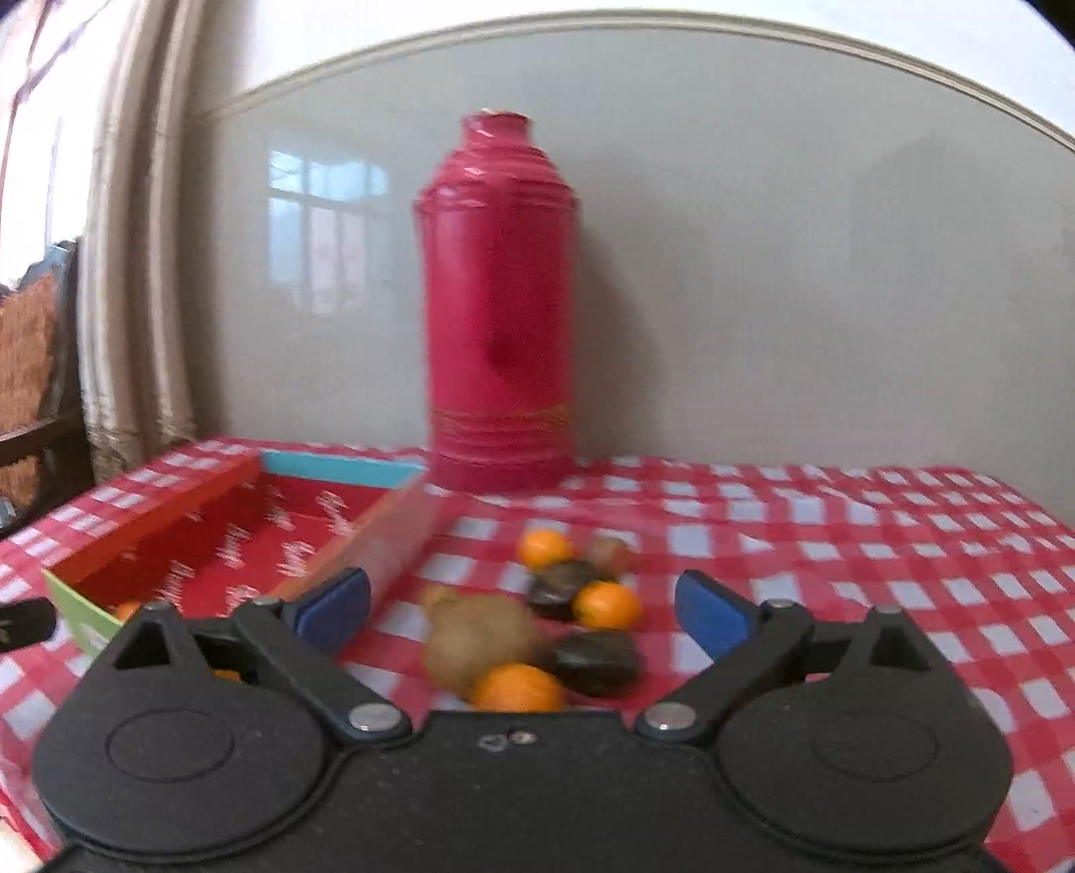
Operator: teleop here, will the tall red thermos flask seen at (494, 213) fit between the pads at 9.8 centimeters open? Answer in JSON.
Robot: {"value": false}
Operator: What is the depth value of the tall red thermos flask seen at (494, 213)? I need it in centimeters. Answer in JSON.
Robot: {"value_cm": 35.0}
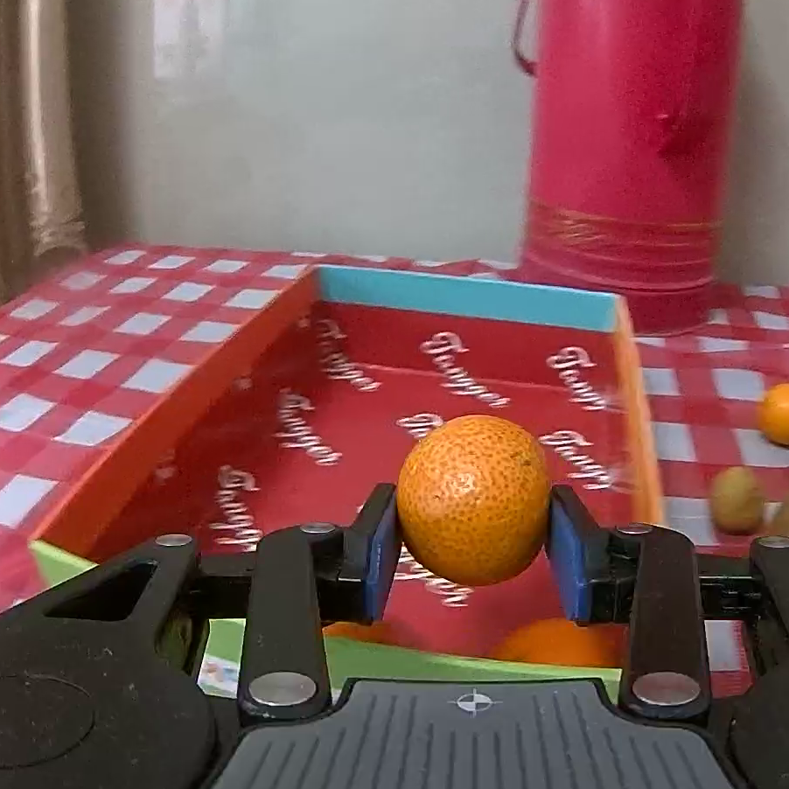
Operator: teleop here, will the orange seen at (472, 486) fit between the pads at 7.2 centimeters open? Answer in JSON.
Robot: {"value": true}
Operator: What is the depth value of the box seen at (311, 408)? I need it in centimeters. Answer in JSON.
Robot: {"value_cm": 32.7}
